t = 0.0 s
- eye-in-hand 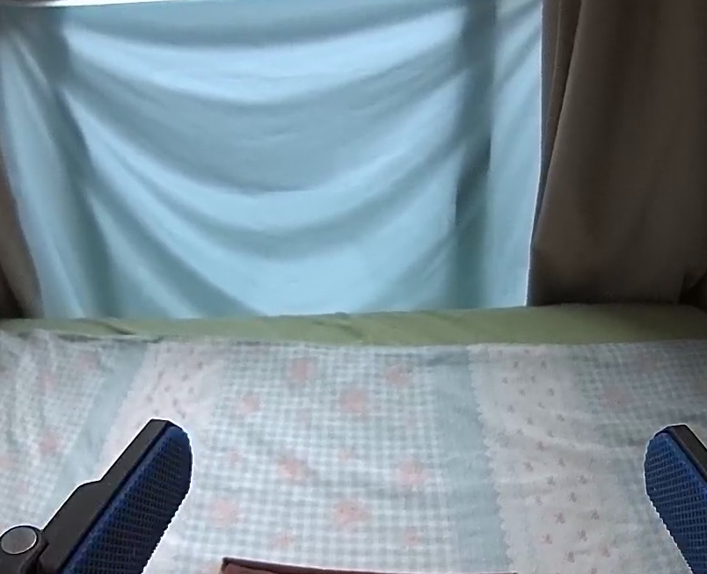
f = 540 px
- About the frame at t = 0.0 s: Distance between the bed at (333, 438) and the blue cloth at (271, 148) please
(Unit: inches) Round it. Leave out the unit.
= 25
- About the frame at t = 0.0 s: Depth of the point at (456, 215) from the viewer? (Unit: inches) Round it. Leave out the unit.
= 47
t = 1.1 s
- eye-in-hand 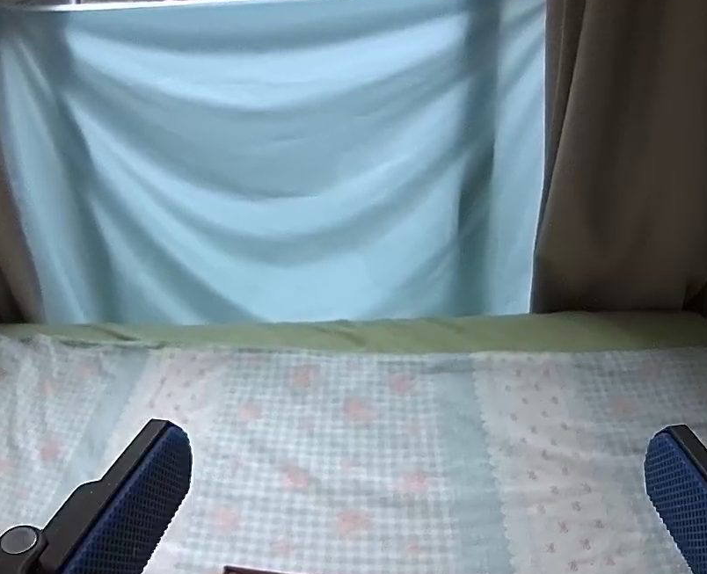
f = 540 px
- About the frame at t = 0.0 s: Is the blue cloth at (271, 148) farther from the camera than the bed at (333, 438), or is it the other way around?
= blue cloth
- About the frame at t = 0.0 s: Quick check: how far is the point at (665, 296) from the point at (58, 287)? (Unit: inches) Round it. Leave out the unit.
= 58
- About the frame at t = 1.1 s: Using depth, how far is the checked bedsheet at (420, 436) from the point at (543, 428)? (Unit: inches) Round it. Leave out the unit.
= 7
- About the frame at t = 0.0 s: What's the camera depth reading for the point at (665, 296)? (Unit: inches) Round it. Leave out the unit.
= 39
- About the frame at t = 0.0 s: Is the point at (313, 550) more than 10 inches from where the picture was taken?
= yep
